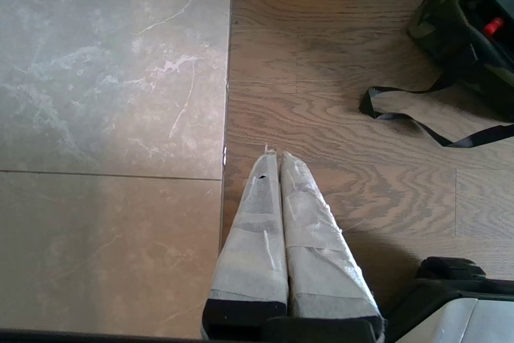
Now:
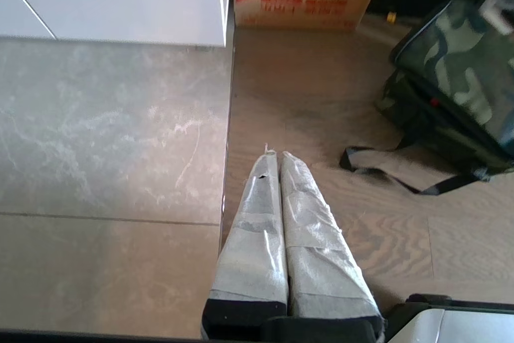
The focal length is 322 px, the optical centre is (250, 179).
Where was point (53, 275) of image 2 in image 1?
[45, 235]
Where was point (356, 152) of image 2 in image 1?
[380, 93]
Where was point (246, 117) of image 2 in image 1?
[249, 50]
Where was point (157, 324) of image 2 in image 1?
[159, 283]
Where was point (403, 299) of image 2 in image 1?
[419, 260]
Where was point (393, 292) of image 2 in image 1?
[409, 251]
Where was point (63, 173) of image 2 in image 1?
[41, 123]
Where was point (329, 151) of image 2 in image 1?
[348, 92]
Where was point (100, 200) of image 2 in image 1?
[86, 154]
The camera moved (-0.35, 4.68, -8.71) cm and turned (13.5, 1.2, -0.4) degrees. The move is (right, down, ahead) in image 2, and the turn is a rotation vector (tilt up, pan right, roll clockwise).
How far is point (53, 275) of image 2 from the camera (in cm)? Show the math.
In image 1: (45, 235)
Lens distortion: small
Corrected for the turn = (45, 235) rotated by (-13.5, -1.2, 0.4) degrees = (19, 318)
Shift in y = 318 - 275 = 43 px
Pixels from centre = 318 - 179 = 139 px
Depth = (focal length × move down - pixels from centre × move ahead) / shift = (322 × 4.68 - 139 × (-8.71)) / 43 = (1506.96 - (-1210.69)) / 43 = 2717.65 / 43 = 63.2 cm
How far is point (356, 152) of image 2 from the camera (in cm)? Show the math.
In image 1: (380, 93)
Lens distortion: small
Corrected for the turn = (380, 93) rotated by (-13.5, -1.2, 0.4) degrees = (368, 172)
Shift in y = 172 - 152 = 20 px
Pixels from centre = 172 - 179 = -7 px
Depth = (focal length × move down - pixels from centre × move ahead) / shift = (322 × 4.68 - (-7) × (-8.71)) / 20 = (1506.96 - 60.97) / 20 = 1445.99 / 20 = 72.3 cm
